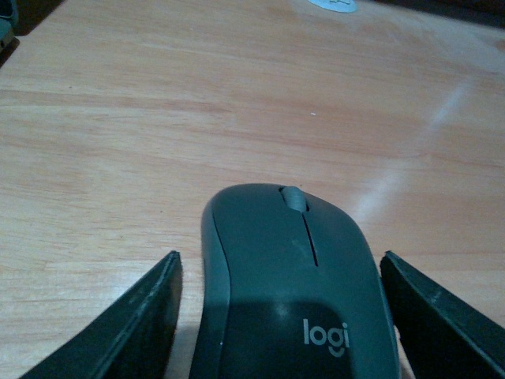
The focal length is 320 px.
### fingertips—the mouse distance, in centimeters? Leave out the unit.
2.0

